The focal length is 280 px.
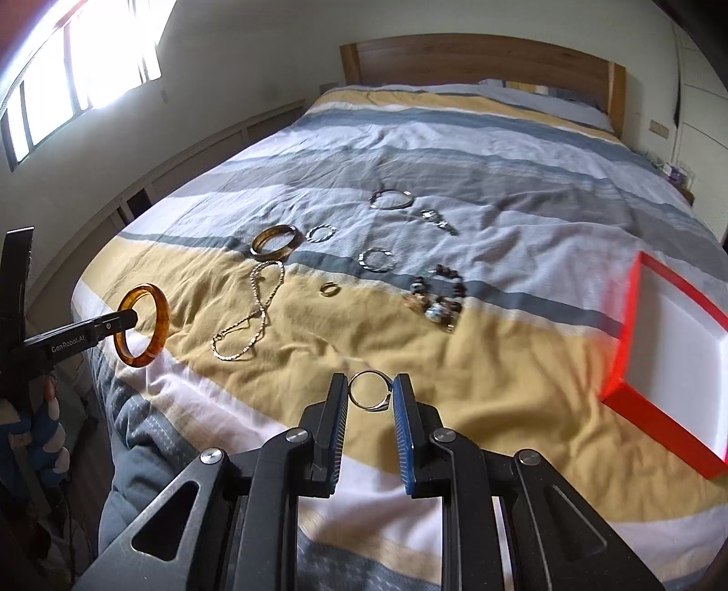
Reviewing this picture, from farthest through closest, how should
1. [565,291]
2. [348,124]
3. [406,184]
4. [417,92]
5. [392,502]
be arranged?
[417,92] > [348,124] > [406,184] > [565,291] > [392,502]

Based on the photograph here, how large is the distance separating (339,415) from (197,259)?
0.412 metres

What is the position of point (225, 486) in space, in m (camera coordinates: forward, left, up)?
(0.054, 0.037, -0.045)

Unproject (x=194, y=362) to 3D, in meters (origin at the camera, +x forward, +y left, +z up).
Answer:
(0.246, 0.183, -0.054)

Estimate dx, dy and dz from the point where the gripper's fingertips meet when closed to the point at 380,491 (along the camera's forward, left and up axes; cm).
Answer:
(2.5, -0.5, -8.1)

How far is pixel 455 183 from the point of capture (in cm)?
42.9

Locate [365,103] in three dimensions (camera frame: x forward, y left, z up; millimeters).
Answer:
(1154, 29, 1058)

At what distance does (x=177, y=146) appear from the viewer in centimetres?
106.1

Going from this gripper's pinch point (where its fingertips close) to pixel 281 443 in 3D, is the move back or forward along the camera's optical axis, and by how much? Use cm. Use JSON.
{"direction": "back", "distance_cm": 6.1}

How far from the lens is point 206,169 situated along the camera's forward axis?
1294mm

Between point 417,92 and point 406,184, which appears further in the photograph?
point 417,92

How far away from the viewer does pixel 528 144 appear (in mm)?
583

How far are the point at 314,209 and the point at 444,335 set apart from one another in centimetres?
29.1

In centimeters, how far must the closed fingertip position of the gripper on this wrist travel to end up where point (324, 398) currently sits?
9.2

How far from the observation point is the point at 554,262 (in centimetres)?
27.5

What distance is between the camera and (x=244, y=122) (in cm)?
139.2

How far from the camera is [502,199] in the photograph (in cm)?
37.8

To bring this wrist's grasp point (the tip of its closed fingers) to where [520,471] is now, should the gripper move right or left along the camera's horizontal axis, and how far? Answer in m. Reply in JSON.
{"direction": "right", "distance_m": 0.037}

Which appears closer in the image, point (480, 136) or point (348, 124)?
point (480, 136)

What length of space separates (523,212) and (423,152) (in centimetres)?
31.9

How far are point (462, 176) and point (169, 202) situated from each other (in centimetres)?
79.9

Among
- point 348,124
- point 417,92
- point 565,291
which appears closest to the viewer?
point 565,291

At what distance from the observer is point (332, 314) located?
10.48 inches

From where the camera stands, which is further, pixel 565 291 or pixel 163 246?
pixel 163 246

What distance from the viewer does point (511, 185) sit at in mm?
407

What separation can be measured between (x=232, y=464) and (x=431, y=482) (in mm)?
53

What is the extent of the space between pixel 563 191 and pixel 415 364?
0.423m
